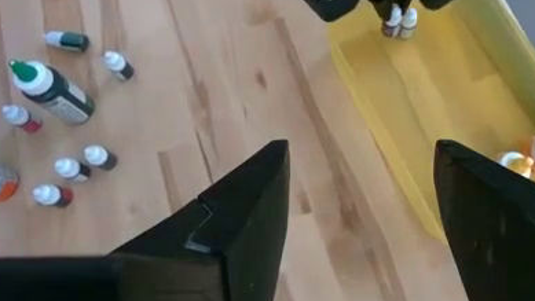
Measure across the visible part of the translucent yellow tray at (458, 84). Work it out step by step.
Physical size ≈ 20.1 cm
Opposite edges: (376, 139), (527, 38)
Apparent size = √((527 − 376)² + (139 − 38)²) = 182 px
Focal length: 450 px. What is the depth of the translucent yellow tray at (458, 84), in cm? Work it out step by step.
Distance from the camera = focal length × physical size / apparent size = 450 × 20.1 / 182 = 49.7 cm
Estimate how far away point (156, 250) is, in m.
0.058
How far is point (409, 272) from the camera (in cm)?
43.6
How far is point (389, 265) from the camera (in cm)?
43.7
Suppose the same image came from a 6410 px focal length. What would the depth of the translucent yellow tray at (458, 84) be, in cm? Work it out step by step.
Distance from the camera = focal length × physical size / apparent size = 6410 × 20.1 / 182 = 707.9 cm
